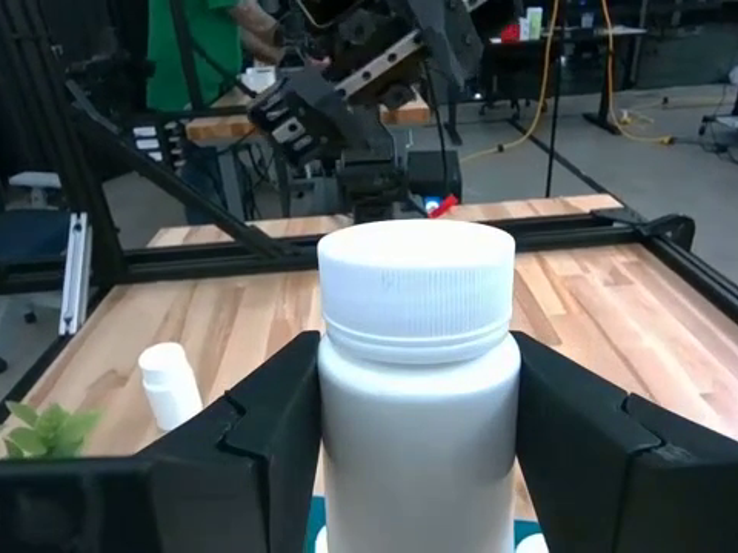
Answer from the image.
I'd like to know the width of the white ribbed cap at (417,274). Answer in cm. 3.2
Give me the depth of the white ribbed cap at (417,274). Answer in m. 0.075
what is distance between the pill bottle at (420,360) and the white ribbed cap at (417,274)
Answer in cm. 1.4
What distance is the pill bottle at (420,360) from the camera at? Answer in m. 0.078
